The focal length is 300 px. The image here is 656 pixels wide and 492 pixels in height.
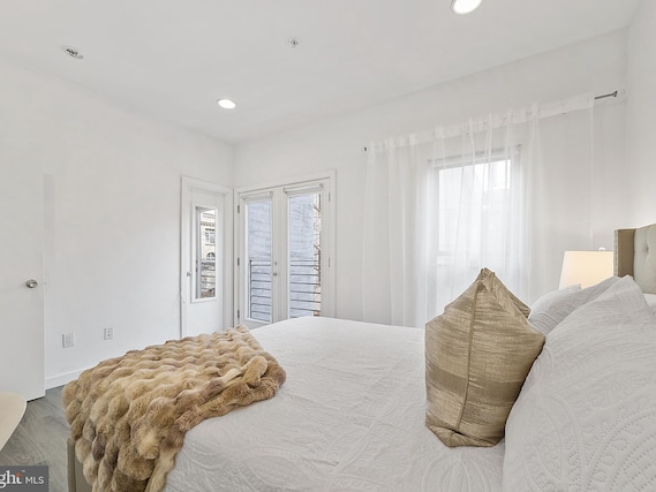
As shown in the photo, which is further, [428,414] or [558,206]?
[558,206]

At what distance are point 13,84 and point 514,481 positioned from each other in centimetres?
399

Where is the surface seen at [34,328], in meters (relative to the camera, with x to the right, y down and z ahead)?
(-2.42, 0.68, 2.56)

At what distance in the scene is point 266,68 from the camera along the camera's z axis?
263cm

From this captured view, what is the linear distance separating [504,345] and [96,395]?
1462mm

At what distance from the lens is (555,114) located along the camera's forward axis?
2230 millimetres

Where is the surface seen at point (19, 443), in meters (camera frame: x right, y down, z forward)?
(-1.94, 1.24, 1.96)

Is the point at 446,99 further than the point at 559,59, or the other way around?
the point at 446,99

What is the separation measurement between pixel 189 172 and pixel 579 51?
404 centimetres

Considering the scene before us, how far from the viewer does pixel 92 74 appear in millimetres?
2747

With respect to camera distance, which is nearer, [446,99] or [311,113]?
[446,99]

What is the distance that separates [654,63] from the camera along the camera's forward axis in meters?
1.59

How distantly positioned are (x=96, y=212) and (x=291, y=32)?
8.22 feet

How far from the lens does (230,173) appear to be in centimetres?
437

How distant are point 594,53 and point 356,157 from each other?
205 centimetres

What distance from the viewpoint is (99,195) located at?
3.08m

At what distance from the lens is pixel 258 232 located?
13.8ft

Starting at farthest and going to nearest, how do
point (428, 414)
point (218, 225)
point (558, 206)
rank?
point (218, 225) → point (558, 206) → point (428, 414)

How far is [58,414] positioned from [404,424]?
274 centimetres

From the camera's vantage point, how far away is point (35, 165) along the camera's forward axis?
102 inches

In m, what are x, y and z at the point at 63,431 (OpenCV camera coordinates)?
(-1.78, 1.26, 2.10)

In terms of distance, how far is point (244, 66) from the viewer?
2.60 metres

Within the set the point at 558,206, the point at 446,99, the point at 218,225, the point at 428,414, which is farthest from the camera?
the point at 218,225
